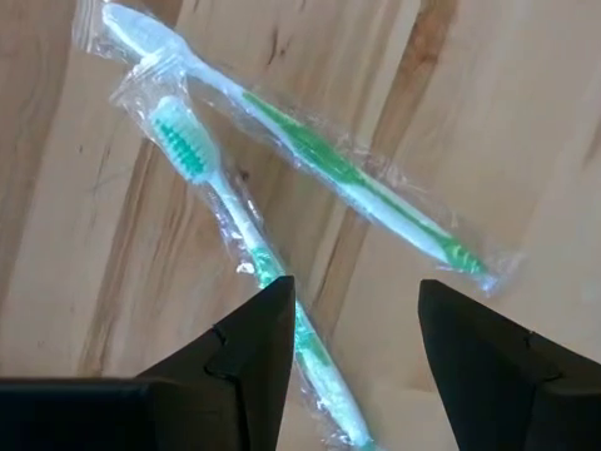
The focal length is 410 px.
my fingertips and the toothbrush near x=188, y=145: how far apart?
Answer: About 9.6 cm.
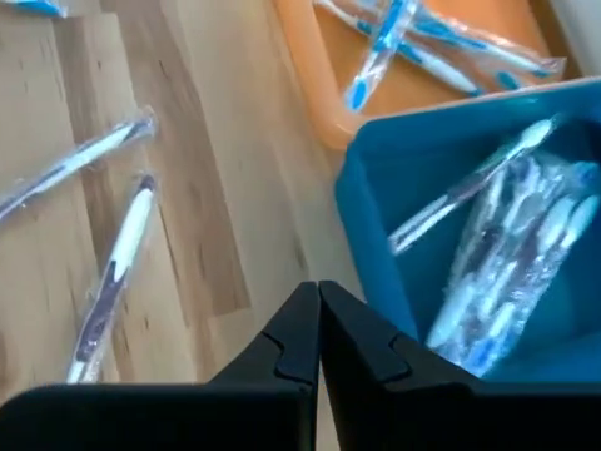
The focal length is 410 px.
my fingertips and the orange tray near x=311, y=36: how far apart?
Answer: About 19.8 cm.
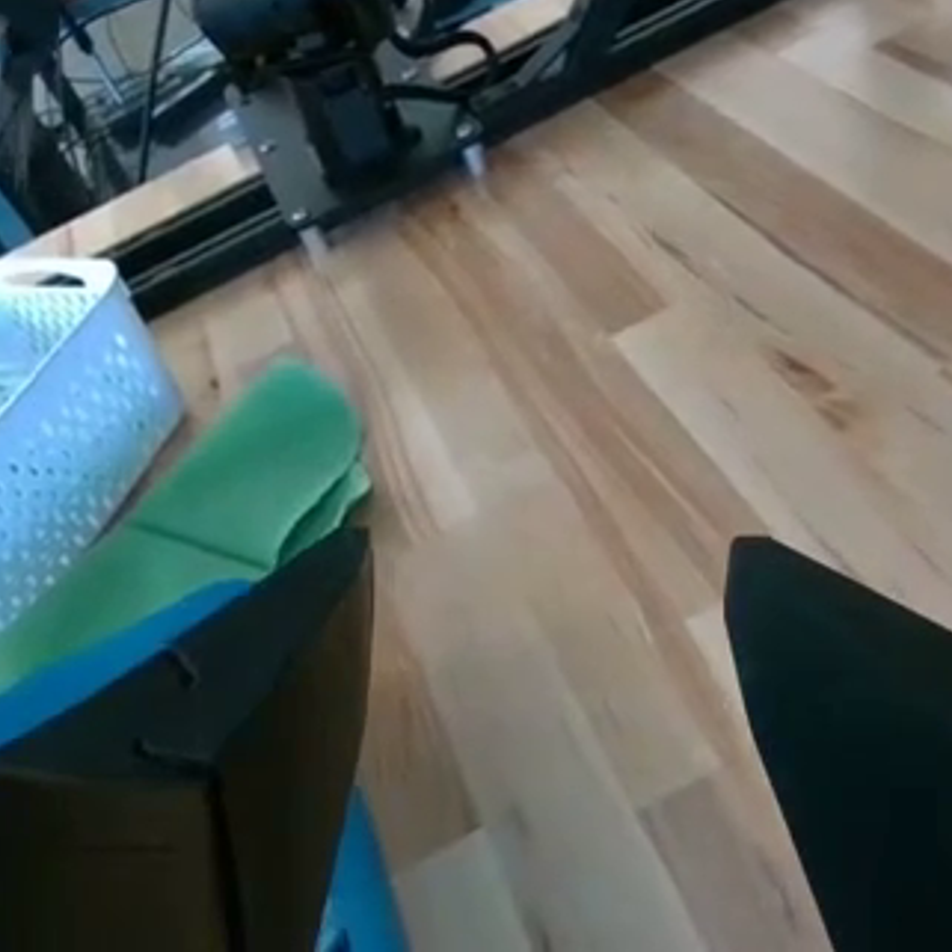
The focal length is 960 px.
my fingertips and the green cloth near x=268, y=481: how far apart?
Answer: About 32.9 cm.
